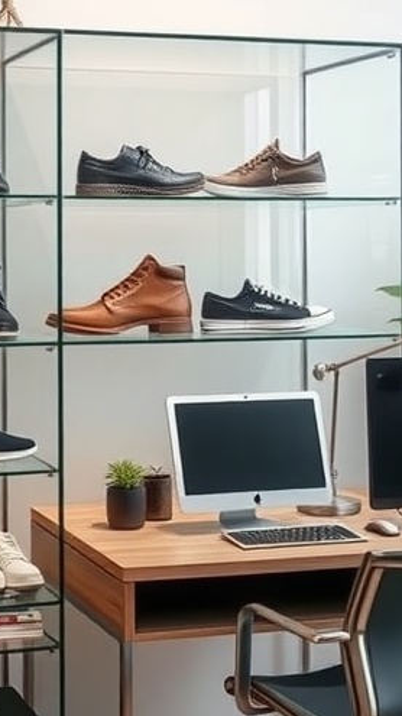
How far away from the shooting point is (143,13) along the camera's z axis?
12.5 feet

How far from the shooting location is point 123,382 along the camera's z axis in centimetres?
385

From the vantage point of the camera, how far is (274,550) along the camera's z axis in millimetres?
3105

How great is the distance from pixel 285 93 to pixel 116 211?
516 mm

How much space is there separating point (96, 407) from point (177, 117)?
0.74 m

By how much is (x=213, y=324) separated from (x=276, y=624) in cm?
87

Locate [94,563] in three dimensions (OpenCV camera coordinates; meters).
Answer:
(-0.22, 0.42, 3.15)

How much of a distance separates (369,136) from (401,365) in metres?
0.73

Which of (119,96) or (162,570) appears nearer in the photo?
(162,570)

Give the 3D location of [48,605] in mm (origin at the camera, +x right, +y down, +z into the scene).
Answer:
(-324, 526, 3247)

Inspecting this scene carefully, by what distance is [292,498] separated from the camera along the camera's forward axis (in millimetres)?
3427

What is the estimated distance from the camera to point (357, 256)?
3861 mm

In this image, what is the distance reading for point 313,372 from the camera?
3.80m

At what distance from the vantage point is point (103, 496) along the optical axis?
3.84 m

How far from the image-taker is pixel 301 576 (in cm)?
339

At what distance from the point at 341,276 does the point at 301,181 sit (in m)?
0.36

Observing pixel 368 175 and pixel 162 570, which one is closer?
pixel 162 570

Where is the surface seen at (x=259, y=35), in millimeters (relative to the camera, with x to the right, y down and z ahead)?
(149, -825, 3934)

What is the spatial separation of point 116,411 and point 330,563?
3.05 feet

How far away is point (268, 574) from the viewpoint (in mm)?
3302
